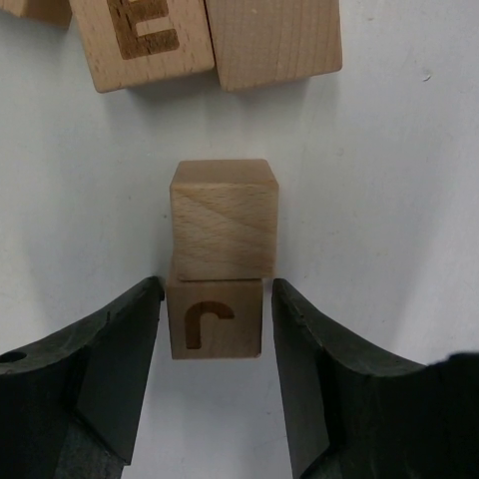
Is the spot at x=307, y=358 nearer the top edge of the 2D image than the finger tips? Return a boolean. False.
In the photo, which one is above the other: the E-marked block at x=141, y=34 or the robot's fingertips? The E-marked block at x=141, y=34 appears above the robot's fingertips in the photo.
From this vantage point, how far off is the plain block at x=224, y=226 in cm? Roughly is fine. Roughly 11 cm from the viewpoint.
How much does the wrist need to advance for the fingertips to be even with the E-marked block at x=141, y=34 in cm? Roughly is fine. Around 1 cm to go.
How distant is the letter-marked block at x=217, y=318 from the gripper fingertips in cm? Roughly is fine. approx 3 cm
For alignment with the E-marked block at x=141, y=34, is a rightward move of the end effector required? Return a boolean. false
